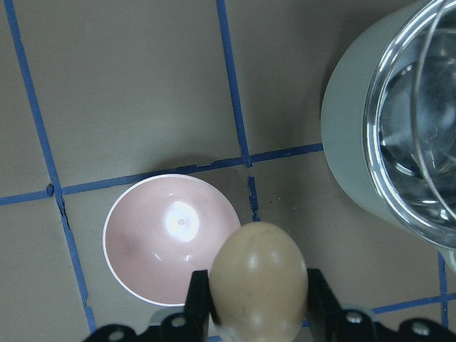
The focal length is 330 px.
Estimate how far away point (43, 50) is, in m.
0.376
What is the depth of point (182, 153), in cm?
40.2
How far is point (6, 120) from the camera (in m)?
0.388
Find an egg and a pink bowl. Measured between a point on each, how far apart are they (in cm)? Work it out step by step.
Egg: at (258, 283), depth ≈ 13.8 cm
Pink bowl: at (168, 226), depth ≈ 40.8 cm
Difference across the image ≈ 9.2 cm
Depth difference = 40.8 − 13.8 = 27.0 cm
Total distance = √(difference across the image² + depth difference²) = √(9.2² + 27.0²) = 28.5 cm
